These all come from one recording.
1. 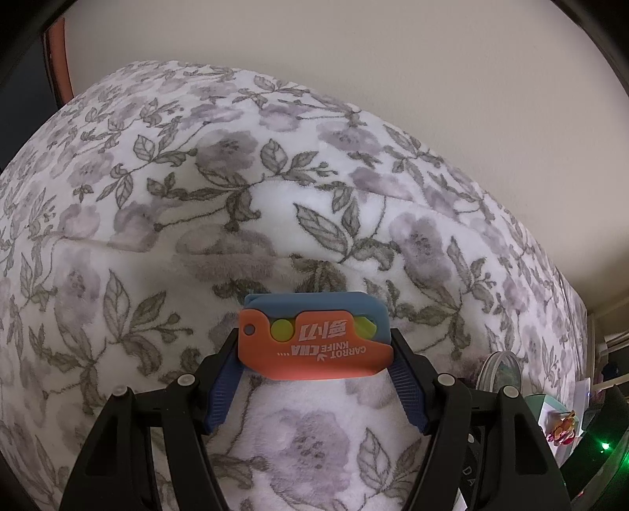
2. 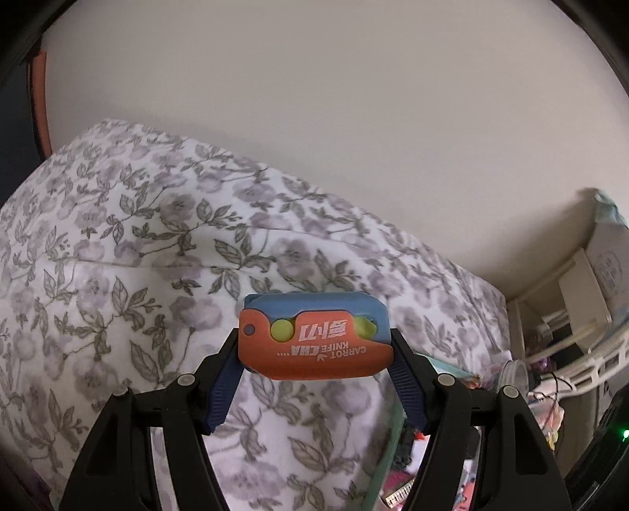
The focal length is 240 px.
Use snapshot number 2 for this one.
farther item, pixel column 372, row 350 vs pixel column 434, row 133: Pixel column 434, row 133.
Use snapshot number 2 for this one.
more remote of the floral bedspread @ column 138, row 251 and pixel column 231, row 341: The floral bedspread @ column 138, row 251.
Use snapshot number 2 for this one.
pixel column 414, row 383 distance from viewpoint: 74 mm.
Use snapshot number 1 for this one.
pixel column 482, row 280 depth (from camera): 211 mm.
